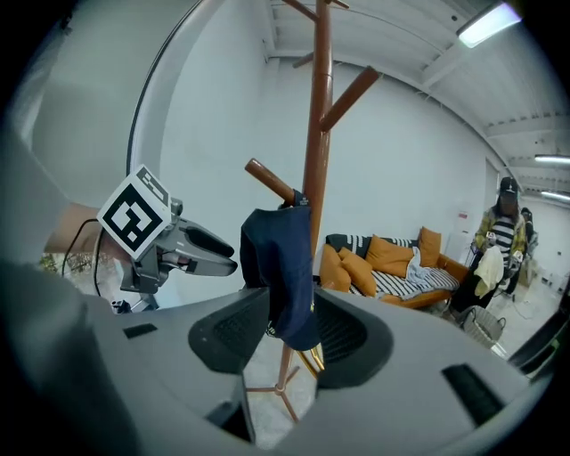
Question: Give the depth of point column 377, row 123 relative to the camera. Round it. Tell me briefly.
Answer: Relative to the camera, point column 377, row 123 sits at a depth of 114 centimeters.

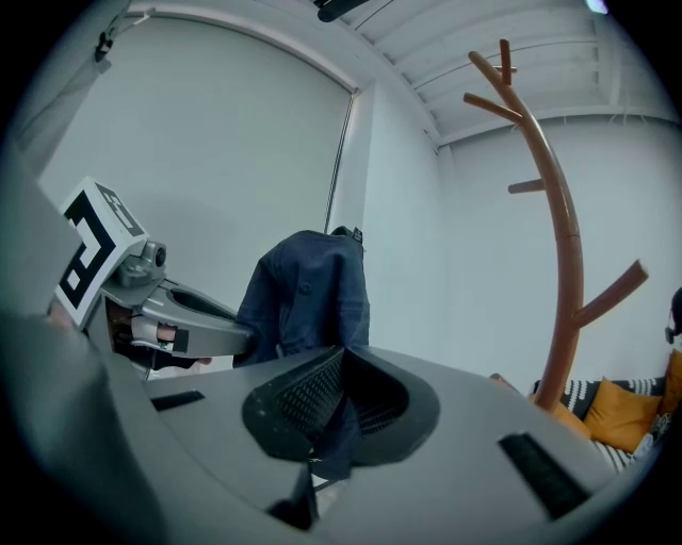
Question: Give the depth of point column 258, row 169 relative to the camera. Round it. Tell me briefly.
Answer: Relative to the camera, point column 258, row 169 sits at a depth of 56 centimeters.

